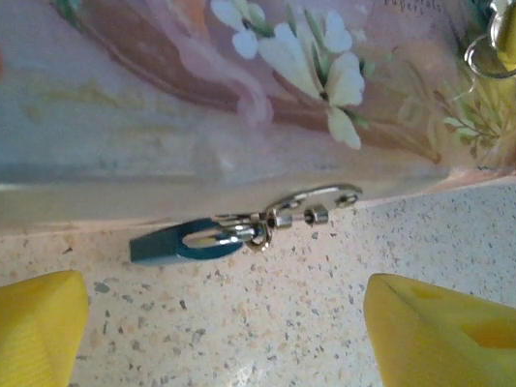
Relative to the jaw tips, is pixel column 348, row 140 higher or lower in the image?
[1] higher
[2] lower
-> 1
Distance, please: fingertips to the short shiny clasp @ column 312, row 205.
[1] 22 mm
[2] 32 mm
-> 2
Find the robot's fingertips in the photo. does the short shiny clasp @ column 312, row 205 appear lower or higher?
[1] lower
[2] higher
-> 2
